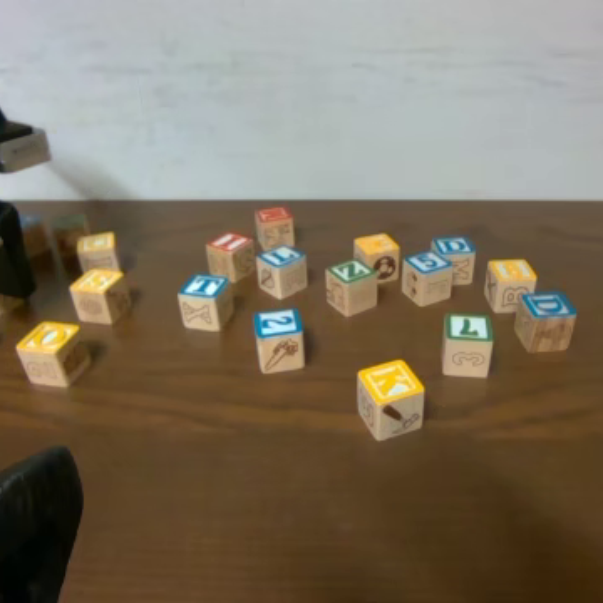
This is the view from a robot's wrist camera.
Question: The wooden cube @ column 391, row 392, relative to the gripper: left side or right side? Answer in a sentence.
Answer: I'm going with right.

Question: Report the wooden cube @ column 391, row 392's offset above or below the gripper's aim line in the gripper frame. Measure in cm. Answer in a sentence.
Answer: You'd move 10.2 cm down.

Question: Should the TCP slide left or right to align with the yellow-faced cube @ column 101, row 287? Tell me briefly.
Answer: Should be left.

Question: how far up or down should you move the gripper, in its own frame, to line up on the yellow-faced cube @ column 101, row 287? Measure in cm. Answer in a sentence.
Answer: Move 8.8 cm down.

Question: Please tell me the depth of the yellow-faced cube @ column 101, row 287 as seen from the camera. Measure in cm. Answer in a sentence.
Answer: Its depth is about 40.4 cm.

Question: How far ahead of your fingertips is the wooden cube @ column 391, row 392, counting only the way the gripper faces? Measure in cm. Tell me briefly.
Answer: Roughly 18.3 cm.

